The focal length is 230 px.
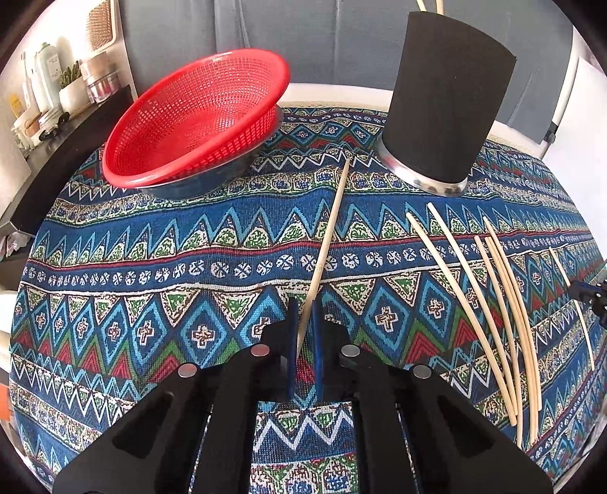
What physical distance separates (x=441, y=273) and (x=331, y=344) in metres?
0.11

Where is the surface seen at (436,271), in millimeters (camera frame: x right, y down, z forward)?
(97, 17, 150)

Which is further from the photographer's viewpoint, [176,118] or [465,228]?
[176,118]

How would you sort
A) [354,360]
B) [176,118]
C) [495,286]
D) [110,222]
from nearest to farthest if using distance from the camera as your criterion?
[354,360]
[495,286]
[110,222]
[176,118]

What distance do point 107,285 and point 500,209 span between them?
0.39 metres

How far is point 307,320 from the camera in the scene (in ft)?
0.42

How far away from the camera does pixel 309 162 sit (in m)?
0.21

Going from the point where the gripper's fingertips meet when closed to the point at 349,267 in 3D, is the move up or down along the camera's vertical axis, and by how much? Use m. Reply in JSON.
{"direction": "up", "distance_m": 0.022}

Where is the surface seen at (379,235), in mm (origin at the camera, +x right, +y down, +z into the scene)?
(57, -9, 166)

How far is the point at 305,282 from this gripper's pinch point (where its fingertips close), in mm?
17

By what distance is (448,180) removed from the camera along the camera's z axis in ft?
0.63

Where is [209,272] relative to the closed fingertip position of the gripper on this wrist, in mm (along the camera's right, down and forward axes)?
(-60, -19, 12)

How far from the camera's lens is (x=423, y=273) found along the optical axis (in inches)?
5.85

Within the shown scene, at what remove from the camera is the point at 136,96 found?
309 millimetres

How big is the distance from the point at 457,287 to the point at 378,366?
0.11 metres

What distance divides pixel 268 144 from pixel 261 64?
0.289 ft

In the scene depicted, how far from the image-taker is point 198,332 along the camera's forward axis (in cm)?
12.0

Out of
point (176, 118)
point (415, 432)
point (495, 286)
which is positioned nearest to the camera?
point (415, 432)

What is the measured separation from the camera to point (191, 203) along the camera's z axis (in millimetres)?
180

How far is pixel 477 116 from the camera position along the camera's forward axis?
0.430ft

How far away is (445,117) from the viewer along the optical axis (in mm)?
145

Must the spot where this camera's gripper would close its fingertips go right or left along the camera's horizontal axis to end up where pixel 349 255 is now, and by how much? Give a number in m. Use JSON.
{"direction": "right", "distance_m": 0.032}

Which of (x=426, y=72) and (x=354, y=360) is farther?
(x=426, y=72)

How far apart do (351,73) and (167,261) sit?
1.441 ft

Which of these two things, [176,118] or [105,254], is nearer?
[105,254]

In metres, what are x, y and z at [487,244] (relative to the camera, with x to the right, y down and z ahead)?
(0.169, -0.002, 0.164)

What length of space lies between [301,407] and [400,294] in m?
0.09
